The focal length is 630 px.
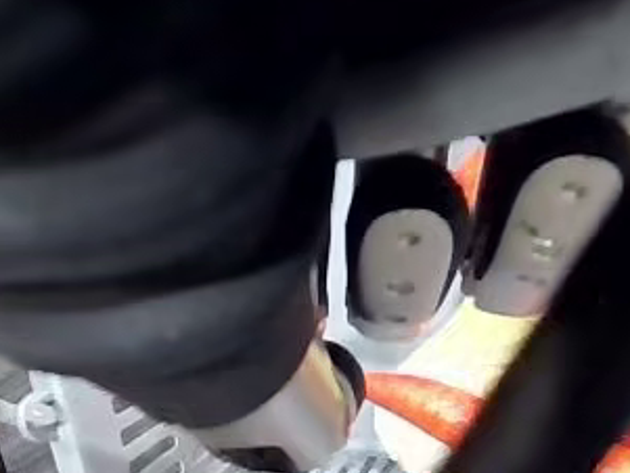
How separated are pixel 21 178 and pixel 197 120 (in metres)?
0.02

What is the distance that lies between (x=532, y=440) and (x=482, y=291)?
60 mm

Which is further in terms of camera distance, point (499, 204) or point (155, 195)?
point (499, 204)

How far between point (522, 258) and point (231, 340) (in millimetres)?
55

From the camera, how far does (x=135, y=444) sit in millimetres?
294

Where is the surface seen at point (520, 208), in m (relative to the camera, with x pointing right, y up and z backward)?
(0.030, 0.004, -0.097)

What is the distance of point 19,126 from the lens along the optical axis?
0.169 ft

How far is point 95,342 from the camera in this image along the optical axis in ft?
0.21

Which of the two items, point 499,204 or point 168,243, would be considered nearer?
point 168,243

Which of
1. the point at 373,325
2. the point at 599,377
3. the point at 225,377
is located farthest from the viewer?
the point at 373,325

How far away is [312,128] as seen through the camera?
6.5 cm

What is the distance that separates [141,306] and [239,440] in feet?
0.12

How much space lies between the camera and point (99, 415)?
0.904ft

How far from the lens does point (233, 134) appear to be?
0.187ft

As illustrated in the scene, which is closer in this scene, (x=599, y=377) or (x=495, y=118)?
(x=599, y=377)

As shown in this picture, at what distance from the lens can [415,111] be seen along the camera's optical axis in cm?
8.4

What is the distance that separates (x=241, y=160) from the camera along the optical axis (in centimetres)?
5.8

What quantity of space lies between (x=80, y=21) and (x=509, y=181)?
6.6cm

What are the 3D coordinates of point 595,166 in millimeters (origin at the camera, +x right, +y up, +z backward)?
(37, 9, -89)

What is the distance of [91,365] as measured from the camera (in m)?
0.07

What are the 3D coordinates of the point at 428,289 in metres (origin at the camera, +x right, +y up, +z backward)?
(0.019, -0.009, -0.106)

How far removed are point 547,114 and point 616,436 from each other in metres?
0.04

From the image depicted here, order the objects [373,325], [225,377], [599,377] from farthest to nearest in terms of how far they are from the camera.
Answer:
1. [373,325]
2. [225,377]
3. [599,377]
